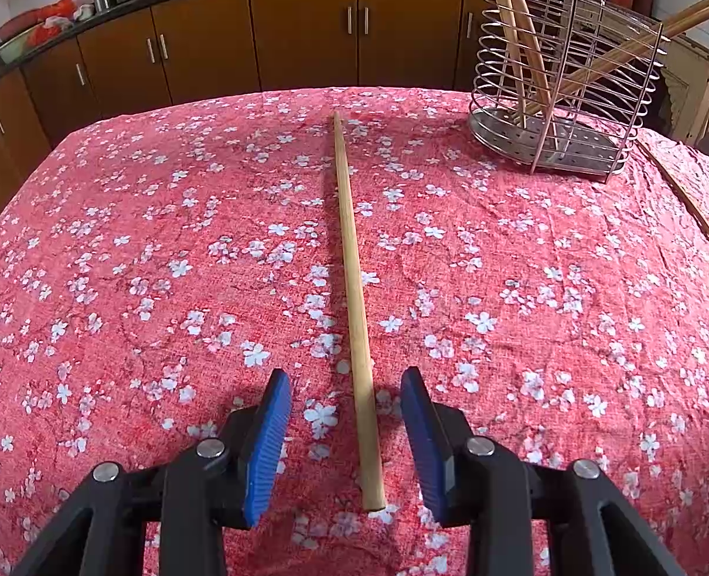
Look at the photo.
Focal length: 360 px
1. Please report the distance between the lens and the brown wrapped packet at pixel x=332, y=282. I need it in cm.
I don't see any brown wrapped packet in this image.
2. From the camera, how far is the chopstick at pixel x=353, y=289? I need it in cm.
14.9 cm
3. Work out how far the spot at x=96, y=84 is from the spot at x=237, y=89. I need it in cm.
63.5 cm
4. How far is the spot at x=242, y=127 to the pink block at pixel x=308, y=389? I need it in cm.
I can't spot any pink block.
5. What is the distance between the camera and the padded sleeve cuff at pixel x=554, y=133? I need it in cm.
This image doesn't seem to have a padded sleeve cuff in it.
